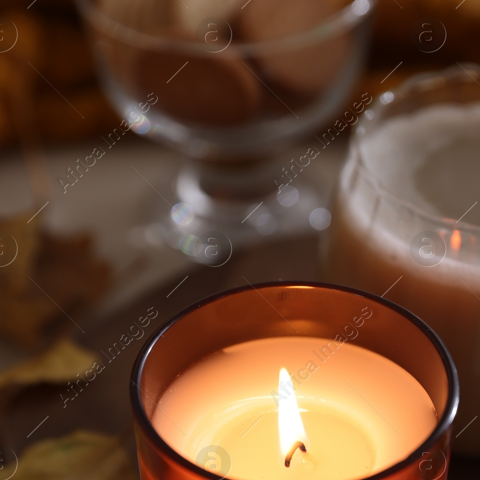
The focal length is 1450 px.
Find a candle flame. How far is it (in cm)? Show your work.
Location: (289, 420)
Opposite edges: (283, 367), (289, 465)
Span in the image = sqrt((289 - 283)^2 + (465 - 367)^2) = 98 px
Real span ≈ 2.2 cm
Distance = focal length * real span / span in the image = 1450 * 2.2 / 98 = 32.6 cm
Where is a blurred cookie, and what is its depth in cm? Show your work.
Location: (199, 86)
Opposite edges: (137, 72), (259, 101)
Span in the image = sqrt((259 - 137)^2 + (101 - 72)^2) = 125 px
Real span ≈ 4.4 cm
Distance = focal length * real span / span in the image = 1450 * 4.4 / 125 = 51.0 cm
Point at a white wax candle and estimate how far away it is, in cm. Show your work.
Location: (318, 390)
Opposite edges: (154, 413), (435, 413)
Span in the image = 435 - 154 = 281 px
Real span ≈ 6.6 cm
Distance = focal length * real span / span in the image = 1450 * 6.6 / 281 = 34.1 cm
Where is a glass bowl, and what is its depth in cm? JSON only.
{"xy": [228, 64], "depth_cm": 49.6}
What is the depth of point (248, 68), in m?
0.505
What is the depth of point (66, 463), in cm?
39.6
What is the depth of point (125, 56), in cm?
50.4
